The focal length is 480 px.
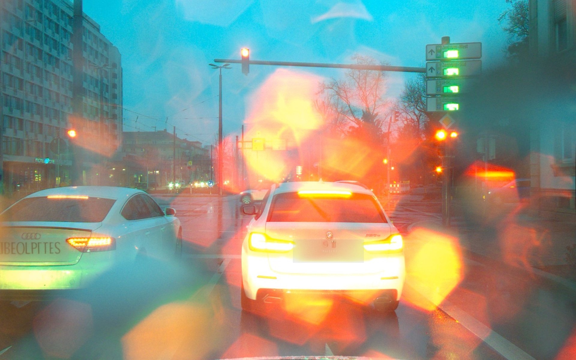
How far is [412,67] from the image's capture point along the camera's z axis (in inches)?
647

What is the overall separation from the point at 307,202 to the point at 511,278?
184 inches

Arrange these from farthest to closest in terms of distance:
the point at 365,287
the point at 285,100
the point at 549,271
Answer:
1. the point at 285,100
2. the point at 549,271
3. the point at 365,287

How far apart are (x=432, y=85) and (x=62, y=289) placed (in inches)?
554

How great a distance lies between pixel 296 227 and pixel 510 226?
12893 millimetres

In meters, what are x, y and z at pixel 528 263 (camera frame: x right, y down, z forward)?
(4.20, 1.46, 8.65)

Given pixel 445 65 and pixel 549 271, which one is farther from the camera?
pixel 445 65

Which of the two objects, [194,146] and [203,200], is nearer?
[203,200]

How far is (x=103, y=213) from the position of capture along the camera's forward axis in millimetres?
5260

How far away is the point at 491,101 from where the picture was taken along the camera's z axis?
16.0 metres

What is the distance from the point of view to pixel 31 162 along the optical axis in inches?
2899

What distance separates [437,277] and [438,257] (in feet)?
0.59

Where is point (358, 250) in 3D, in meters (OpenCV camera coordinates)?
(0.65, 0.70, 4.84)

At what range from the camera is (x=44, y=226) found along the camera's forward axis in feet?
16.6

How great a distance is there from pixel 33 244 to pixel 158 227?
208 centimetres

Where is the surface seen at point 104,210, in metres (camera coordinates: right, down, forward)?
(-2.10, 0.35, 5.39)

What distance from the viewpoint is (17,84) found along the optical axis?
2757 inches

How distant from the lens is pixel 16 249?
4.93 m

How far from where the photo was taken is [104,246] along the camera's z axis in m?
5.09

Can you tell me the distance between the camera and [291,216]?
490cm

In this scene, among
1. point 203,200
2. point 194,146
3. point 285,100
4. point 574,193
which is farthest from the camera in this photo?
point 285,100

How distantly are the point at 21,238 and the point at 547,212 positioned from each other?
687 inches
